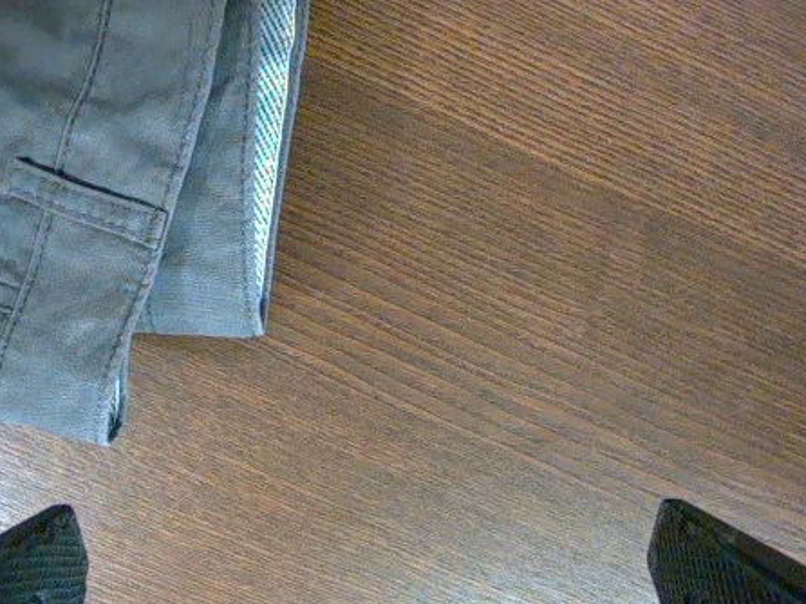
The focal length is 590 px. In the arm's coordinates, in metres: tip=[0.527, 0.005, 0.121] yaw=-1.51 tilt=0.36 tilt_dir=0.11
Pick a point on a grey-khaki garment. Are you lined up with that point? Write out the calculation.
Grey-khaki garment: at (38, 138)
Going straight down, the gripper lands at: (375, 384)
Offset right in the image ≈ -0.099 m
Offset up in the image ≈ 0.080 m
Image right, in the arm's axes = (cos(yaw), sin(yaw)) = (cos(-1.51), sin(-1.51)) = (0.061, -0.998)
Image up, in the arm's axes = (-sin(yaw), cos(yaw)) = (0.998, 0.061)
Move = offset right × image right + offset up × image up = -0.099 × (0.061, -0.998) + 0.080 × (0.998, 0.061) = (0.074, 0.104) m
New position = tip + move = (0.527, 0.005) + (0.074, 0.104) = (0.601, 0.109) m
Distance to move = √(0.074² + 0.104²) = 0.128 m
Lined up (within 0.02 m)? 0.128 ≥ 0.02, so no
